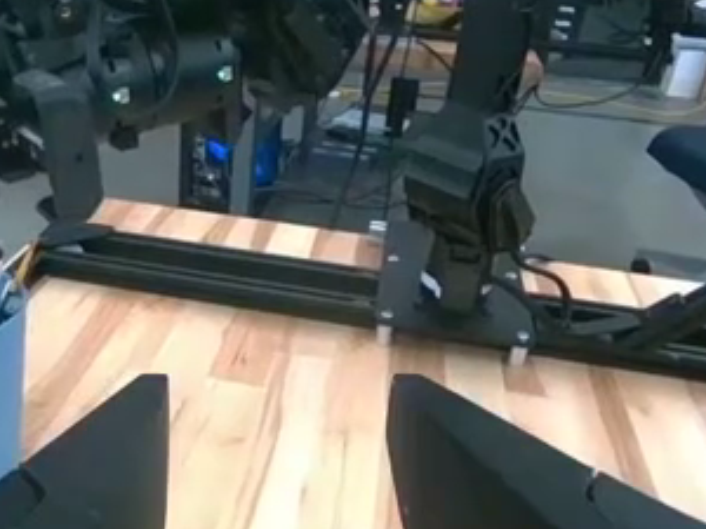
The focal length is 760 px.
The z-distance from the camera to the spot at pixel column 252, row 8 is 15in.
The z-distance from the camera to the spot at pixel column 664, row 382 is 25in.
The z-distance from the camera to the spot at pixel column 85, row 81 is 13in.
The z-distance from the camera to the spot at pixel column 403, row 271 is 27in.
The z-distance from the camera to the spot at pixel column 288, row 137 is 110in.
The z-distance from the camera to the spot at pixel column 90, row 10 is 13in.
